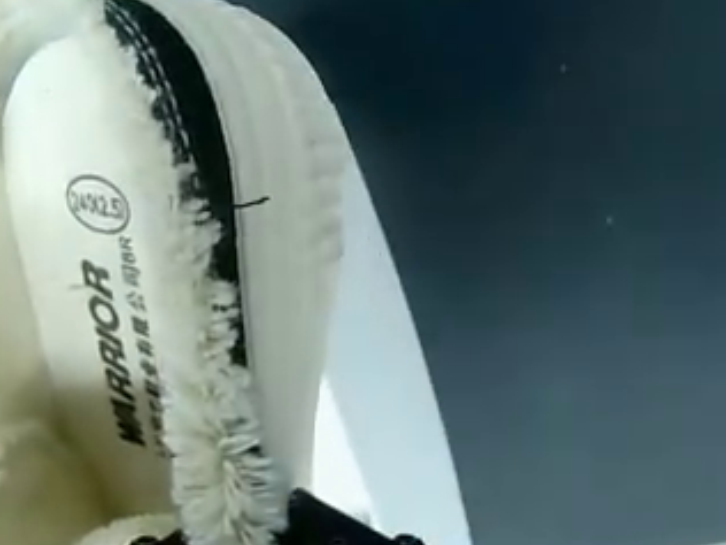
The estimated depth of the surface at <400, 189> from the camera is 34.1 cm.
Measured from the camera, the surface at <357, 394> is 24.1 cm away.
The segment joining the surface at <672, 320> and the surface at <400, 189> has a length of 21.2 cm.
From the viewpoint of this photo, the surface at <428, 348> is 34.8 cm away.
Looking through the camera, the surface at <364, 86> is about 33.8 cm away.
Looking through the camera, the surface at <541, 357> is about 32.0 cm away.
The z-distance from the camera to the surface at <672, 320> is 28.3 cm.
